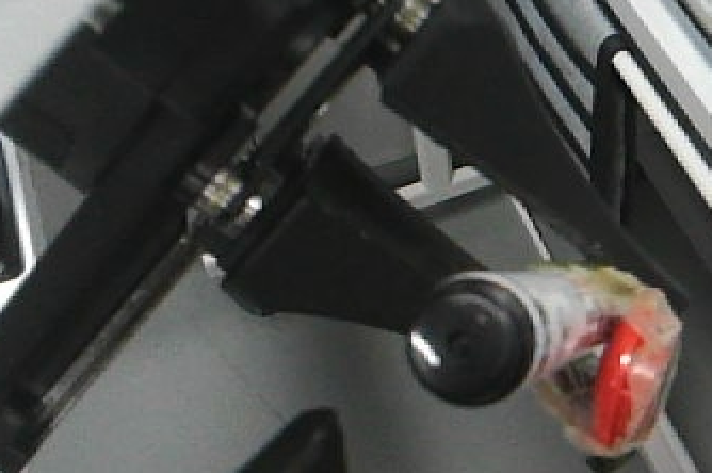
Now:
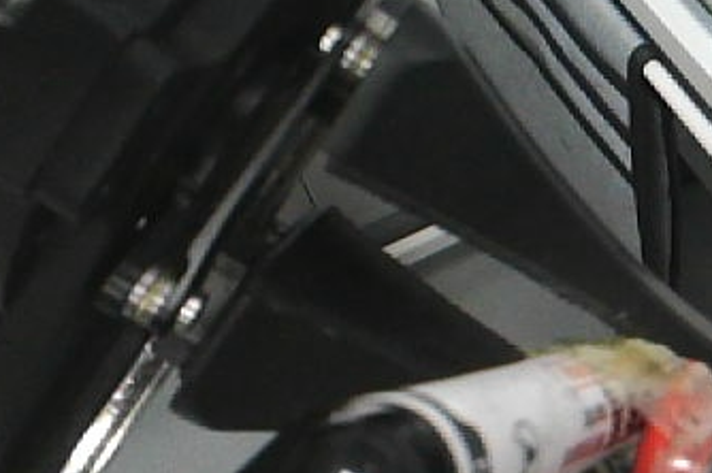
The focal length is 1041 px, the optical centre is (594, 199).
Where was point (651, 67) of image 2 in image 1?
[620, 57]
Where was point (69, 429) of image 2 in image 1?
moved
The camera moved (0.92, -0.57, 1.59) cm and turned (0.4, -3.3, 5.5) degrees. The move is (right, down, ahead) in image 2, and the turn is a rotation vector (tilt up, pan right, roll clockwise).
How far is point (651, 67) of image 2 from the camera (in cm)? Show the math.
In image 1: (620, 57)
Lens distortion: small
With the camera's turn undone = (620, 57) rotated by (-0.4, 3.3, -5.5) degrees = (667, 59)
Parallax in x = 667 - 651 = 16 px
Pixels from centre = 667 - 594 = 73 px
Depth = (focal length × move right - pixels from centre × move ahead) / parallax = (1041 × 0.92 - 73 × 1.59) / 16 = (957.72 - 116.07) / 16 = 841.65 / 16 = 52.6 cm
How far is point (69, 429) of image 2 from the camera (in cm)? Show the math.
In image 1: it moved, so can't triangulate
Depth ≈ 14.7 cm
